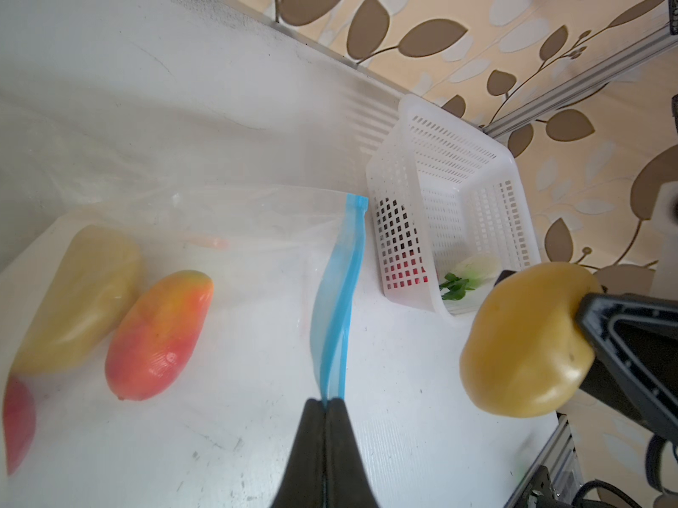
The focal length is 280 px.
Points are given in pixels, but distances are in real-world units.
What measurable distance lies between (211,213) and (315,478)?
250mm

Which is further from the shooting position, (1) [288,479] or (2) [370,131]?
(2) [370,131]

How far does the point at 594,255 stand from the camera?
0.696m

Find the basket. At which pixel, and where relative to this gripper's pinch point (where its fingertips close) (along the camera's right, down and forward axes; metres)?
(461, 145), offset (0.206, -0.218, 0.384)

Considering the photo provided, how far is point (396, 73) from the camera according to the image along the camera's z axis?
55.1 centimetres

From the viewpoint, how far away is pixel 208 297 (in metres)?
0.206

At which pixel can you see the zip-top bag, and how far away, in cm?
(249, 246), 28.6 cm

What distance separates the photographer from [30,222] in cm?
18.5

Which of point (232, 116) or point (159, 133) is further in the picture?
point (232, 116)

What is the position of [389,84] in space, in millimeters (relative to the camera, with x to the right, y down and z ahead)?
(98, -311, 561)

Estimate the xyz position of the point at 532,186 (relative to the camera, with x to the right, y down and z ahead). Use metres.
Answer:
(0.517, -0.171, 0.786)

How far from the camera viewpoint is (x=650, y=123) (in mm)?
625

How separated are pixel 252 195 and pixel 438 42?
1.446ft

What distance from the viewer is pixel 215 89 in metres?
0.297

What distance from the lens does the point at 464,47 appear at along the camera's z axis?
527mm

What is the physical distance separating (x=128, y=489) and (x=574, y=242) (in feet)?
3.006

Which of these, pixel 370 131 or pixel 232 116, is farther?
pixel 370 131

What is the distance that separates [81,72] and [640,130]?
0.956 m

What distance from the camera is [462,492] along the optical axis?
0.422 metres
